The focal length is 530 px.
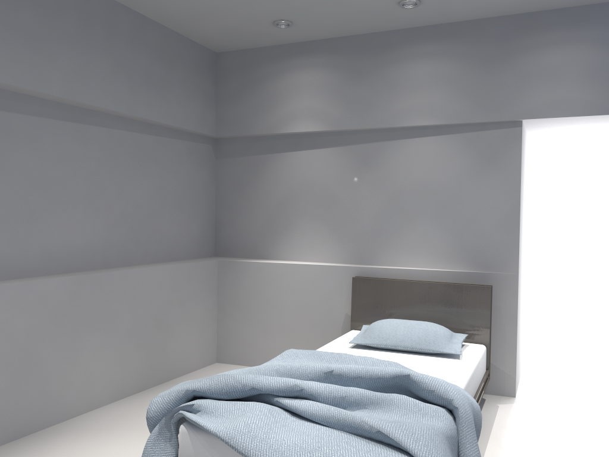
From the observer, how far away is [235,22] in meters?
4.00

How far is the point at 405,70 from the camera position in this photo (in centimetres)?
407

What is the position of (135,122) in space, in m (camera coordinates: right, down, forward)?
(-1.27, -0.79, 3.97)

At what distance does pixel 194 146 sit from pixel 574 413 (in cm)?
356

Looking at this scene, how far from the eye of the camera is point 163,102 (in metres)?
4.09

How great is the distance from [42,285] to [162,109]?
164 cm

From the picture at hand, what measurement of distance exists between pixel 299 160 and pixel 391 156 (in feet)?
2.66

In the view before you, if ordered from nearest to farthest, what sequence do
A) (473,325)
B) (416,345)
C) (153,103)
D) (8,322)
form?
1. (8,322)
2. (416,345)
3. (473,325)
4. (153,103)

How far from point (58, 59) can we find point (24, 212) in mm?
949

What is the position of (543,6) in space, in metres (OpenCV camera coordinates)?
(1.64, -1.52, 3.60)

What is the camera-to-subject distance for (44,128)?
3270 mm

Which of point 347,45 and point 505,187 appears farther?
point 347,45

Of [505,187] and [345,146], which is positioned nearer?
[505,187]

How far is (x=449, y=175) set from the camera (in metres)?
4.00

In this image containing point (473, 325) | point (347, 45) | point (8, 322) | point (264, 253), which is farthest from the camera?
point (264, 253)

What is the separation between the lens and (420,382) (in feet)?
7.68

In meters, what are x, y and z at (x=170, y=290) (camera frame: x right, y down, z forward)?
(-1.03, 0.48, 4.09)

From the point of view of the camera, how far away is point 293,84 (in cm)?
445

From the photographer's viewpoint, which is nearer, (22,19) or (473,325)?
(22,19)

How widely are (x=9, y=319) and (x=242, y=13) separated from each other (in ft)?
8.34

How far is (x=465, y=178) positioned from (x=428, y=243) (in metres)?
0.57

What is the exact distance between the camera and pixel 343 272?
4224mm

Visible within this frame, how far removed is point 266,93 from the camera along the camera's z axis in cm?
456
